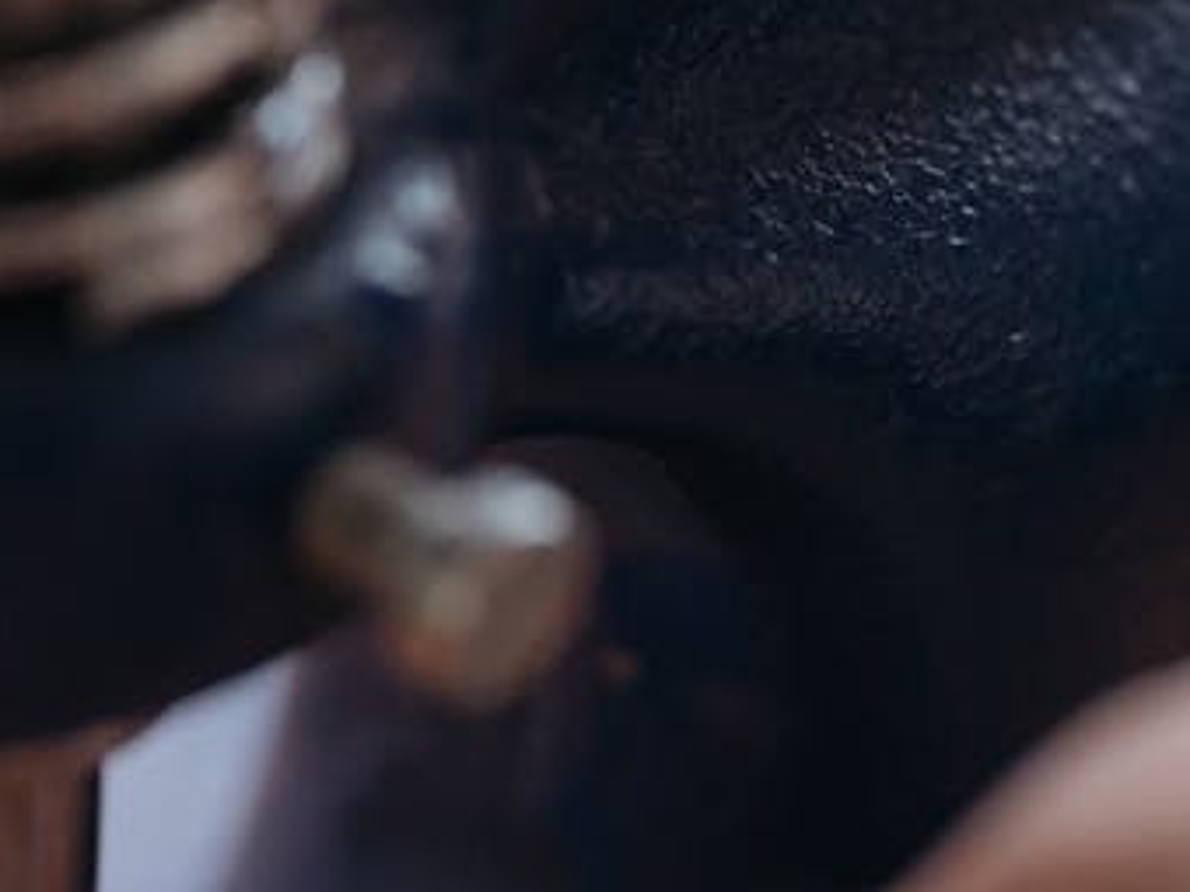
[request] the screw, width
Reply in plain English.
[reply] I'd estimate 11 mm.
